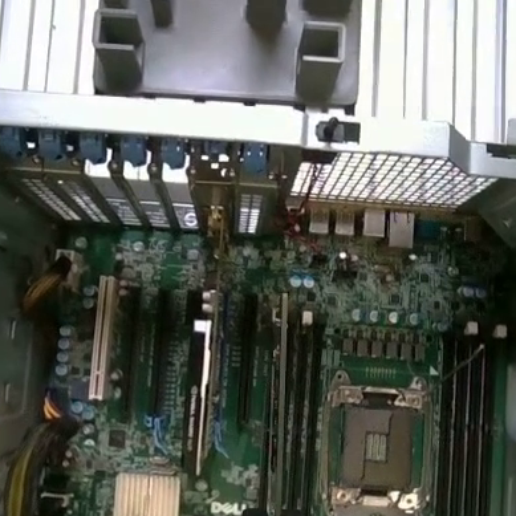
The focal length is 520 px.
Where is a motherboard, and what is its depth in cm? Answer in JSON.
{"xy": [316, 372], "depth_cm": 36.8}
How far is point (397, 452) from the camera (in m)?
0.37
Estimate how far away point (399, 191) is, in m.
0.32
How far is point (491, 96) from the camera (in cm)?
41.5
